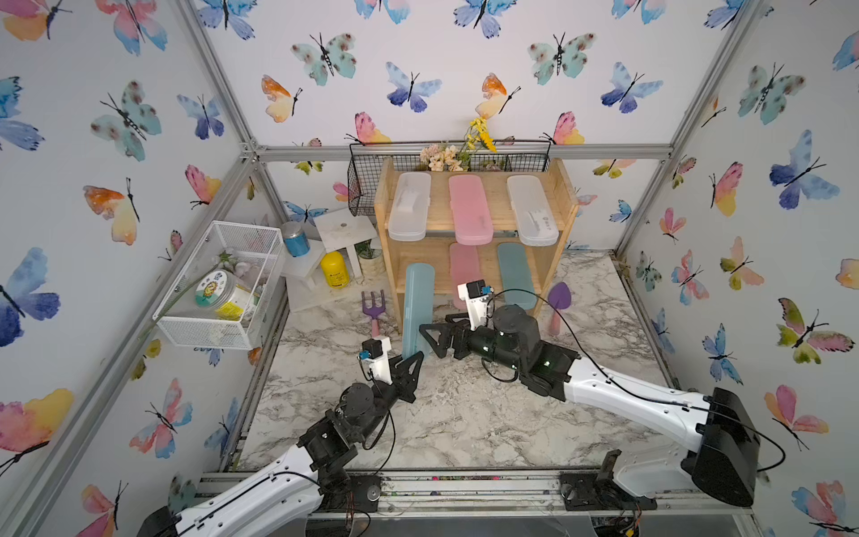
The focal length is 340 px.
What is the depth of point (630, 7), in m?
0.730
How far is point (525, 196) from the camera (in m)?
0.737
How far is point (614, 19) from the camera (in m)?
0.747
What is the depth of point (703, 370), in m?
0.861
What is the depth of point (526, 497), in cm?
75.4
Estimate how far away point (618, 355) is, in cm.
97.4
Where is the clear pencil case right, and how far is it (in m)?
(535, 220), 0.671 m
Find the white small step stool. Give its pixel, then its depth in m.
(329, 266), 1.038 m
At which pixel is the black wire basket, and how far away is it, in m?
(364, 160), 0.954 m
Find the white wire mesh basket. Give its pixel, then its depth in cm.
(225, 298), 63.7 cm
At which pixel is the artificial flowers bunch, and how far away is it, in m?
(442, 156), 0.829 m
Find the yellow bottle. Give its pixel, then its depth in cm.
(337, 275), 106.0 cm
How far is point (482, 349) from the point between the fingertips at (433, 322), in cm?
13.4
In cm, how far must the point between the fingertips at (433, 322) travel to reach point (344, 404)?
24.1
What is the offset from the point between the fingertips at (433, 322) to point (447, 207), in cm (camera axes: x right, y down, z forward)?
2.8, -24.3, 0.0
